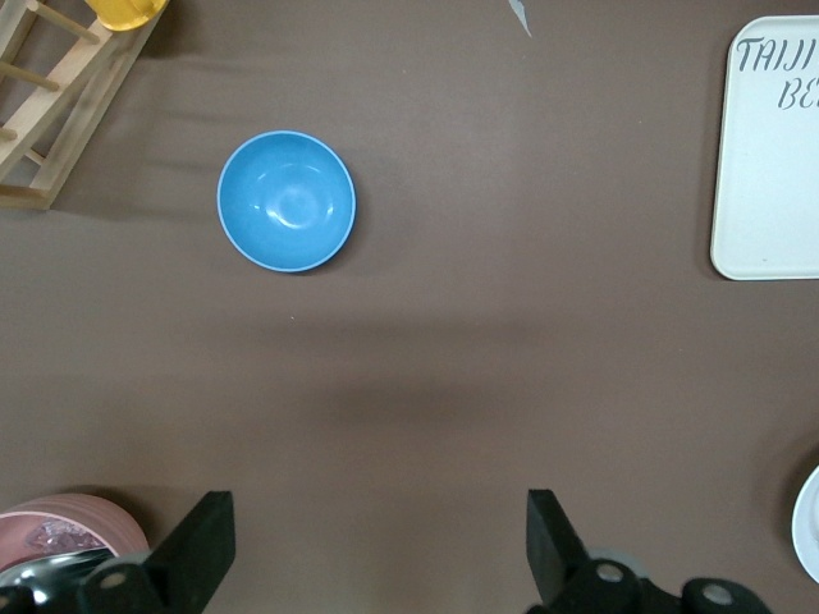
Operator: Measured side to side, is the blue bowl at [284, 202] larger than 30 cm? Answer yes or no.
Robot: no
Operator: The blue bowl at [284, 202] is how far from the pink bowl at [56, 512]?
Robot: ~41.1 cm
